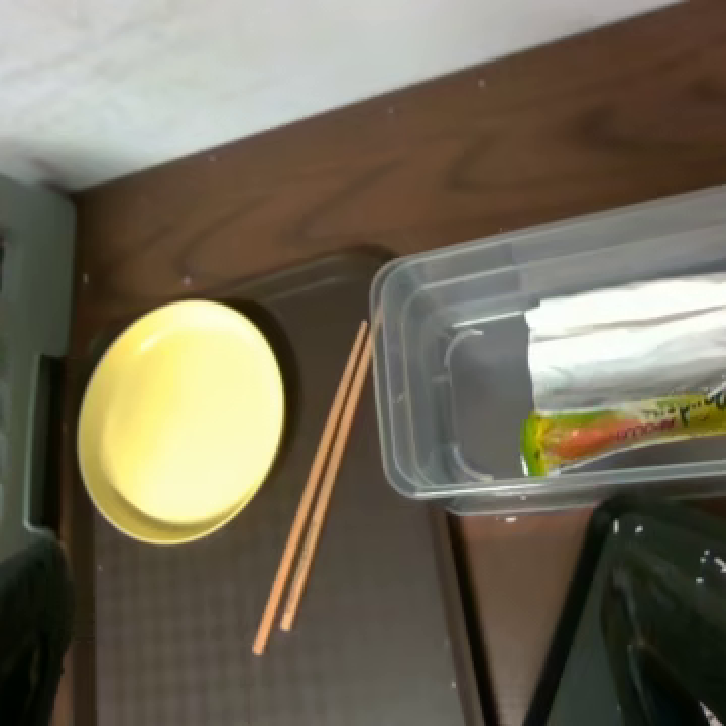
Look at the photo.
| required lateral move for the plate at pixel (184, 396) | left |
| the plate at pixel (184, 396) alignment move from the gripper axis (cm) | left 11.7; down 17.0 |
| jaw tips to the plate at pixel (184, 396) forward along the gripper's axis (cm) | 38.7 |
